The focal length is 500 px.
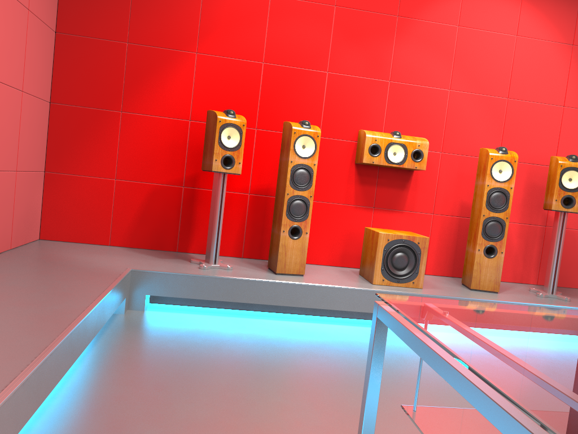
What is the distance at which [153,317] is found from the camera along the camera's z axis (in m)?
2.94

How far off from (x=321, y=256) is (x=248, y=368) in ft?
5.76

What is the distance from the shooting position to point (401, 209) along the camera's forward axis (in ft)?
13.2

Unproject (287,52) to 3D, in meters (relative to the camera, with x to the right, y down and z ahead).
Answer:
(-0.02, -1.25, 3.81)

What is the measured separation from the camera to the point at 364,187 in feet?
13.0

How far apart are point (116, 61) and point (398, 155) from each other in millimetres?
2192

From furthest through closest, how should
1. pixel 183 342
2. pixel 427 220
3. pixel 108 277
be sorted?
1. pixel 427 220
2. pixel 108 277
3. pixel 183 342

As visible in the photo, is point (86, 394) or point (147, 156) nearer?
point (86, 394)

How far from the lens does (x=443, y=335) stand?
70 cm

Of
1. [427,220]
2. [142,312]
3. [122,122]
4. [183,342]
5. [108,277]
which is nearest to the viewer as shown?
[183,342]

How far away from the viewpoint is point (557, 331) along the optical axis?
0.80m

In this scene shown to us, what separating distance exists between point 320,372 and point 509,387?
1.93m

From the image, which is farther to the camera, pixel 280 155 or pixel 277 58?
pixel 277 58

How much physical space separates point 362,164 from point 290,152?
0.86 metres

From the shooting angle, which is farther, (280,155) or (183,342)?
(280,155)

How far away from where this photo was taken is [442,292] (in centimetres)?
341

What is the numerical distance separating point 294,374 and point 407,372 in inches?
24.0

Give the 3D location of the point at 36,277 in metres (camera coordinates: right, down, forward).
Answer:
(-1.29, 0.31, 2.57)

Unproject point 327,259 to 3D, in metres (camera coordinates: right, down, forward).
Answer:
(0.31, 0.34, 3.98)

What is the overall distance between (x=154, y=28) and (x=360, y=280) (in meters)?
2.36

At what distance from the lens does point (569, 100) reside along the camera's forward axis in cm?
414

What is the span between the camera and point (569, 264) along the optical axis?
14.0 feet

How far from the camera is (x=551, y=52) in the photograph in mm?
4081
